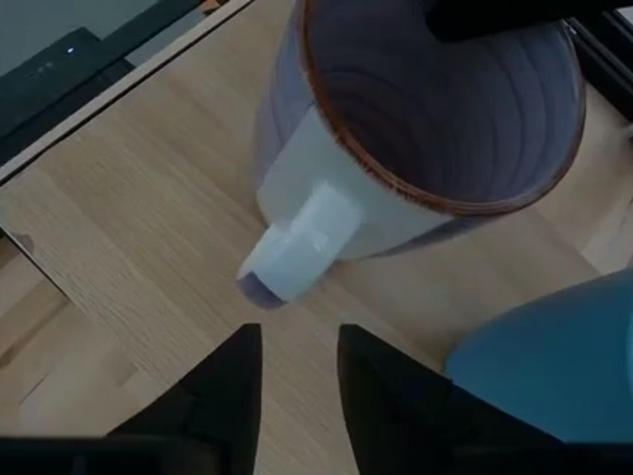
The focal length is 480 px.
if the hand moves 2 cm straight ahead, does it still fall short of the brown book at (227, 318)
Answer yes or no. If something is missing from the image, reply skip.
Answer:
skip
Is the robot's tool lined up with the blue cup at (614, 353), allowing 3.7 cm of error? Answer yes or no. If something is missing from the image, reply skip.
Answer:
no
